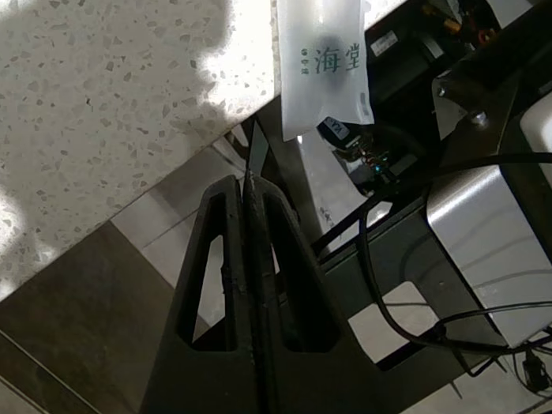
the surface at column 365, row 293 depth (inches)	14
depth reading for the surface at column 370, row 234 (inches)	13
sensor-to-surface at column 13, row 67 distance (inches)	7
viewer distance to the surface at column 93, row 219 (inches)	8
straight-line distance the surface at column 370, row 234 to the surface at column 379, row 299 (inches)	2
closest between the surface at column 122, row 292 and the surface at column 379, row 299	surface at column 379, row 299
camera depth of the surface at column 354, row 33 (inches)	7
